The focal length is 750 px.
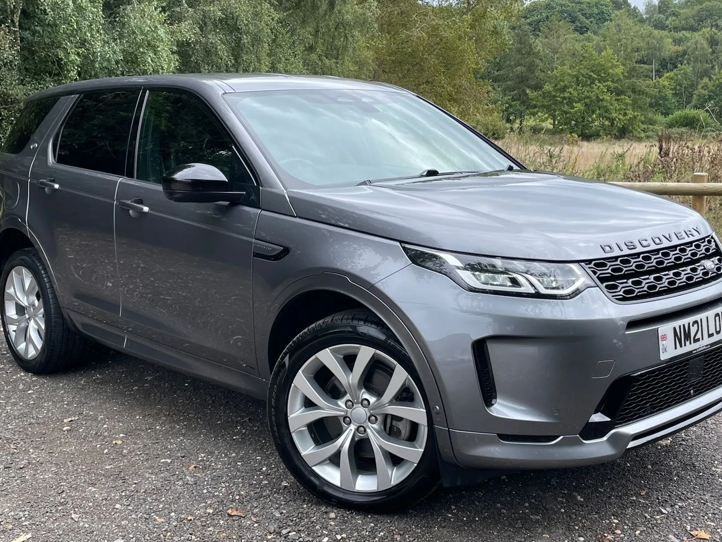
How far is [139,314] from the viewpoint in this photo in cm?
382

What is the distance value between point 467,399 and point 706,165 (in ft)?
24.0

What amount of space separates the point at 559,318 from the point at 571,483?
1115mm

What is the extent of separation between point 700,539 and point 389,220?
1650 millimetres

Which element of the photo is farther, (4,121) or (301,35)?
(301,35)

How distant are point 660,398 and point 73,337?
3401 millimetres

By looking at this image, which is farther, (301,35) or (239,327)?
(301,35)

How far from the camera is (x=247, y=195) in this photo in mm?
3268

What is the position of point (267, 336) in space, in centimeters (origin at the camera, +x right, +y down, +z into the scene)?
(-40, 28, 319)

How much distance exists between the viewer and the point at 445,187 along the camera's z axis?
3248mm

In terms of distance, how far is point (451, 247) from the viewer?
8.58ft

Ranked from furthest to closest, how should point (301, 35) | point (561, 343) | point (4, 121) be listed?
1. point (301, 35)
2. point (4, 121)
3. point (561, 343)

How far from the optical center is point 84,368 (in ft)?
16.3

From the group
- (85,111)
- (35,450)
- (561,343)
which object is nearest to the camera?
(561,343)

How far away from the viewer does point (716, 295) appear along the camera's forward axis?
287cm

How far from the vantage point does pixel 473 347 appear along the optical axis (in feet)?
8.31

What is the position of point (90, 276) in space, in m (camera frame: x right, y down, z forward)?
(-1.48, 0.03, 4.12)

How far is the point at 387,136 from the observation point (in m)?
3.77

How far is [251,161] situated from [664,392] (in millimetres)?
1914

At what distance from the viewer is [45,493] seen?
10.6 feet

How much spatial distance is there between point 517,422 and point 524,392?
0.35 ft

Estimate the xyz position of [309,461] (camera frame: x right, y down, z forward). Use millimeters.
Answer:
(-208, 766, 3029)
